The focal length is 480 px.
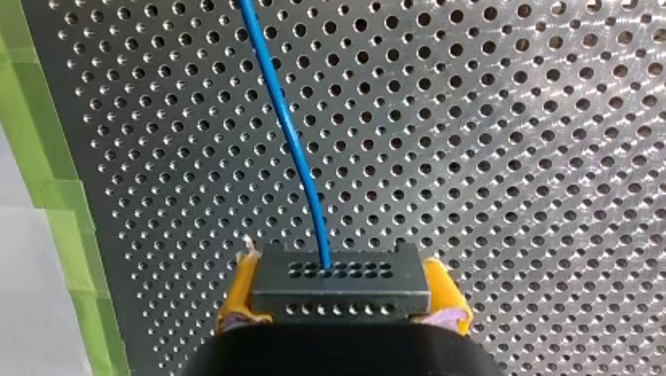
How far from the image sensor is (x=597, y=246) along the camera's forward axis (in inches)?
13.92

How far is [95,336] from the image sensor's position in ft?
1.499

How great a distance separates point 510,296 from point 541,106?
0.495 ft

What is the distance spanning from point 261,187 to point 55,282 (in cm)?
22.5

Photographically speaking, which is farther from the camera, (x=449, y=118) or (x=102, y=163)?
(x=102, y=163)

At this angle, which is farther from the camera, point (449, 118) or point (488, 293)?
point (488, 293)

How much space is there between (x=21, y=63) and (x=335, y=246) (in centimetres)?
26.9

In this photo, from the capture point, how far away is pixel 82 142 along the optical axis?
14.83 inches

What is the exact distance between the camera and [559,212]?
1.139 ft

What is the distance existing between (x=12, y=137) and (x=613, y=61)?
436 millimetres

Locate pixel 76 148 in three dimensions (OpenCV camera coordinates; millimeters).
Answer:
(-199, -31, 380)

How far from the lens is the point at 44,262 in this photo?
432 millimetres

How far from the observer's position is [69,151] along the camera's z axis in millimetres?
382

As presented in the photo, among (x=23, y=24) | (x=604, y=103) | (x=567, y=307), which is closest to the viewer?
(x=604, y=103)

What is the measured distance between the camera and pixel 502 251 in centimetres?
36.5

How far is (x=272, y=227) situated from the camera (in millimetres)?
383

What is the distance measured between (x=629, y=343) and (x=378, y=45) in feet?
1.000

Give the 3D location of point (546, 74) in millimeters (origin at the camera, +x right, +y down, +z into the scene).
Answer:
(136, -72, 313)

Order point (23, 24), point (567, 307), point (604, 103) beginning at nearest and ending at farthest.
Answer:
point (604, 103)
point (23, 24)
point (567, 307)

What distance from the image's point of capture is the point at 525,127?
32.7 cm

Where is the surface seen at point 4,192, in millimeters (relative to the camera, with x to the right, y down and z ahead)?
(-274, 3, 406)

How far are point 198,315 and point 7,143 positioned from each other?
0.208 meters

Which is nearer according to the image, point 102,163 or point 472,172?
point 472,172
